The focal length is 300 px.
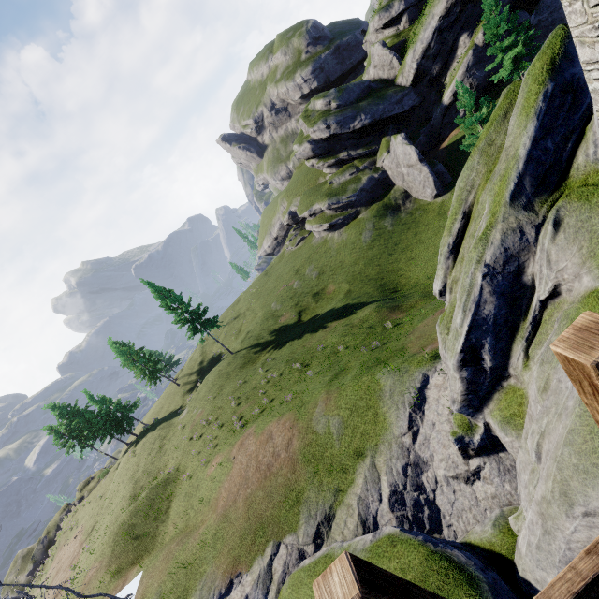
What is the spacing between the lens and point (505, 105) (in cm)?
898

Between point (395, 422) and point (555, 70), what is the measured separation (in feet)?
45.5

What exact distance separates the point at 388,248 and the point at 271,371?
68.9 ft

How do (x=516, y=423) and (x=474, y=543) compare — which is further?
(x=474, y=543)

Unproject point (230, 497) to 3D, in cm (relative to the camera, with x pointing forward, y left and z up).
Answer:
(1941, 446, -1283)

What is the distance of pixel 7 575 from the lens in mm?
53281

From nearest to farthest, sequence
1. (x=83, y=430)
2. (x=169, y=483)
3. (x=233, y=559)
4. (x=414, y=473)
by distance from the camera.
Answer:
(x=414, y=473) → (x=233, y=559) → (x=169, y=483) → (x=83, y=430)

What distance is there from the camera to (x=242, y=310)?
55.6m

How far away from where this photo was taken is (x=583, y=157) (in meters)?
7.18

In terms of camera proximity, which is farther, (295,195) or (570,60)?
(295,195)

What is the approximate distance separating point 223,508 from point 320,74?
68.9 meters

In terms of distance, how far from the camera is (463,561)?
843 cm

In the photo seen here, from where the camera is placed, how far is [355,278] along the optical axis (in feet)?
126

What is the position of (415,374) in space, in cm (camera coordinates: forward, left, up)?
(1501, -579, -378)

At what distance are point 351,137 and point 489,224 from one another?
41677mm

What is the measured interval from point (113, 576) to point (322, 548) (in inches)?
736

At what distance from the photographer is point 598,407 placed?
1.02 metres

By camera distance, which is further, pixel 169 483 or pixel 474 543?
pixel 169 483

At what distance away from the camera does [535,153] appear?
7582 millimetres

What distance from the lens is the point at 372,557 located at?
9.98 meters

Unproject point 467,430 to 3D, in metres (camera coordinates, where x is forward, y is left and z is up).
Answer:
(10.94, -6.14, -4.77)

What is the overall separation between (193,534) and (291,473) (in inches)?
339

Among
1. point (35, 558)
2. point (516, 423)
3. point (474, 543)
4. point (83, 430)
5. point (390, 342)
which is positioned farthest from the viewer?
point (35, 558)
